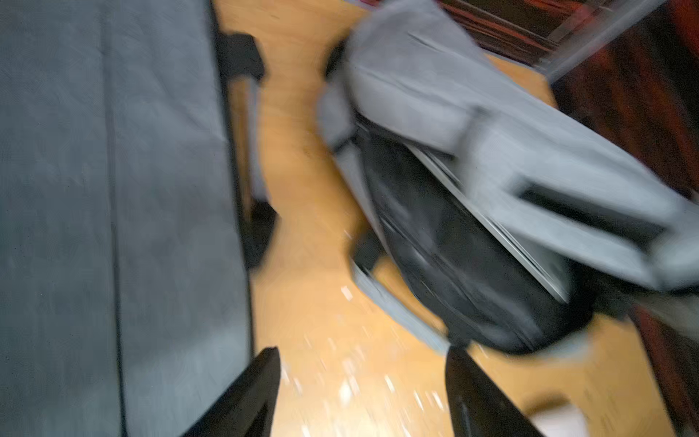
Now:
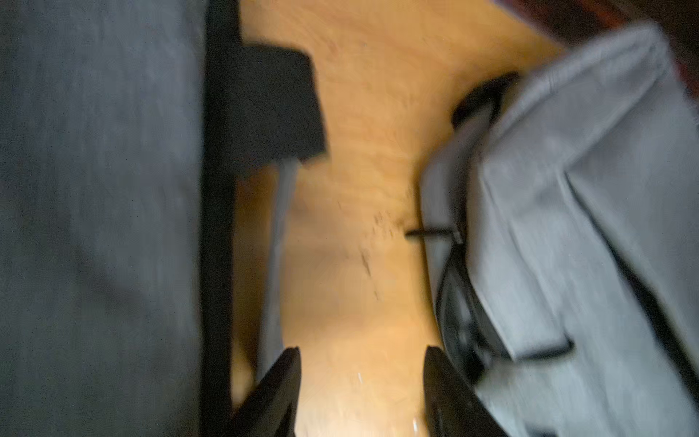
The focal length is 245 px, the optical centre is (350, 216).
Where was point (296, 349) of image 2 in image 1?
on the gripper
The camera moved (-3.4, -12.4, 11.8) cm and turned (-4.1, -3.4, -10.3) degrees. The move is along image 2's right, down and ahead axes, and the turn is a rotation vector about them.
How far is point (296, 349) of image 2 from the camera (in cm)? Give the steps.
In image 1: it moves with the camera, so can't triangulate
Depth by eye ≈ 9.6 cm
